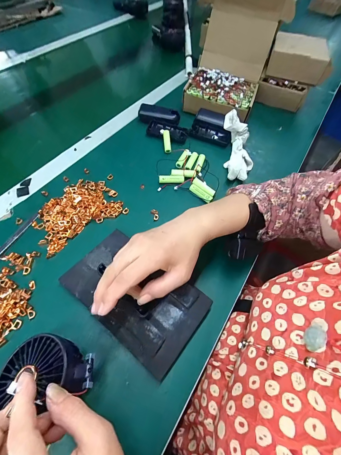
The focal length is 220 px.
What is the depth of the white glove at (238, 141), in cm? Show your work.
Opposite edges: (233, 108), (233, 180)
True size ≈ 15.0 cm
Apparent size = 180 - 108 = 72 px
Depth = focal length × true size / apparent size = 220 × 15.0 / 72 = 45.8 cm
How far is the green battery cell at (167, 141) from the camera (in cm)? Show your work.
Opposite edges: (166, 129), (168, 153)
True size ≈ 5.3 cm
Apparent size = √((168 - 166)² + (153 - 129)²) = 24 px
Depth = focal length × true size / apparent size = 220 × 5.3 / 24 = 48.6 cm
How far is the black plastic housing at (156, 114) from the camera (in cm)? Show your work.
Opposite edges: (138, 112), (180, 117)
True size ≈ 9.9 cm
Apparent size = √((180 - 138)² + (117 - 112)²) = 42 px
Depth = focal length × true size / apparent size = 220 × 9.9 / 42 = 51.9 cm
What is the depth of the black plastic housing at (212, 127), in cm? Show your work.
Opposite edges: (192, 124), (230, 137)
True size ≈ 9.4 cm
Apparent size = √((230 - 192)² + (137 - 124)²) = 40 px
Depth = focal length × true size / apparent size = 220 × 9.4 / 40 = 51.7 cm
